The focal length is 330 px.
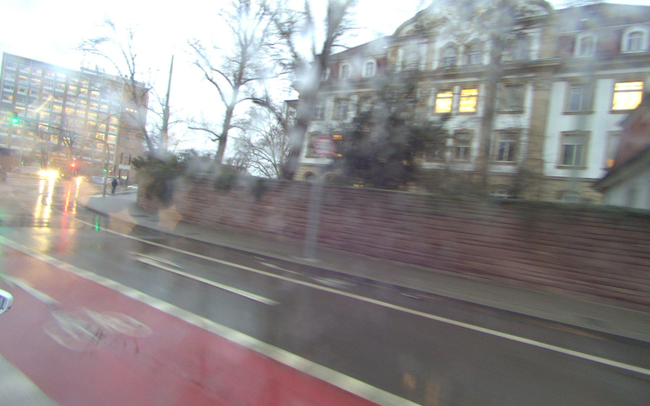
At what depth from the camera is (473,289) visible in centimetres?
837

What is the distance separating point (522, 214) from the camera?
932 centimetres

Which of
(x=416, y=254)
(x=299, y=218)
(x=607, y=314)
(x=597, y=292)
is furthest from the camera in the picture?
(x=299, y=218)

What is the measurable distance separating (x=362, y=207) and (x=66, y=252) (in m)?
8.32

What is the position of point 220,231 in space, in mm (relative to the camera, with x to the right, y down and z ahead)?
(-4639, 804, 14611)

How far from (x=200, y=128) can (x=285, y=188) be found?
66.1 ft

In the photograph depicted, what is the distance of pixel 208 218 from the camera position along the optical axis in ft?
51.8

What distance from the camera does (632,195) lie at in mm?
13832

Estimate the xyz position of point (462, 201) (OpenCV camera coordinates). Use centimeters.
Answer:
(415, -30, 1018)

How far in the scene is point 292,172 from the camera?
16886 millimetres

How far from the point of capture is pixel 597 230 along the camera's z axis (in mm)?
8565

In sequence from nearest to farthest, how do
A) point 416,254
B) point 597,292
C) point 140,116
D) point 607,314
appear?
point 607,314 < point 597,292 < point 416,254 < point 140,116

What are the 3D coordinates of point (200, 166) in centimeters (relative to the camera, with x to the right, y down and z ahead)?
(-627, -218, 1665)

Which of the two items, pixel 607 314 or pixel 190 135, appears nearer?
pixel 607 314

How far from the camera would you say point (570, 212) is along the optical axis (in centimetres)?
879

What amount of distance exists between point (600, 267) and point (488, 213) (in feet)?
9.47

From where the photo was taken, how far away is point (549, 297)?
28.9ft

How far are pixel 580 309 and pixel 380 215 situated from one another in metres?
5.83

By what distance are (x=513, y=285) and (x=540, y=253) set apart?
1.11 metres

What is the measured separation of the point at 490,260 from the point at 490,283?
64 centimetres

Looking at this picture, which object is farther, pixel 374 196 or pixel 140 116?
pixel 140 116

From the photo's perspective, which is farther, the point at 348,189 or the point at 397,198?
the point at 348,189

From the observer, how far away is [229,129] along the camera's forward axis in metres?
31.0
